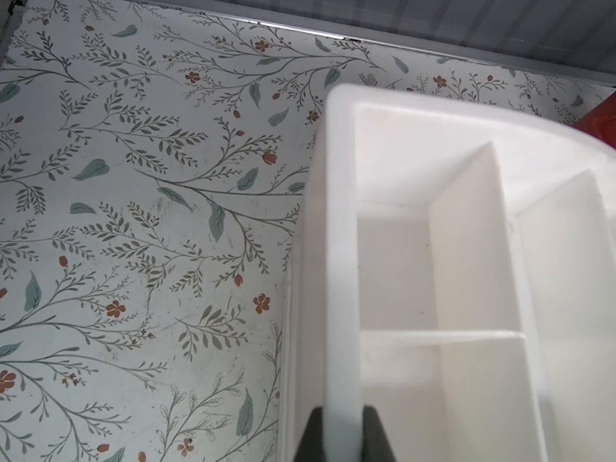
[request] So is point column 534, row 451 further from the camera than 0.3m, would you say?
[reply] no
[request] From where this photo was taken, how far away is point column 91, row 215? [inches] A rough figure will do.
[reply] 14in
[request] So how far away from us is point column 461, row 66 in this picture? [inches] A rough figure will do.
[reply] 18in
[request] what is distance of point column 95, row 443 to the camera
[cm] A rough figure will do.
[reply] 30cm
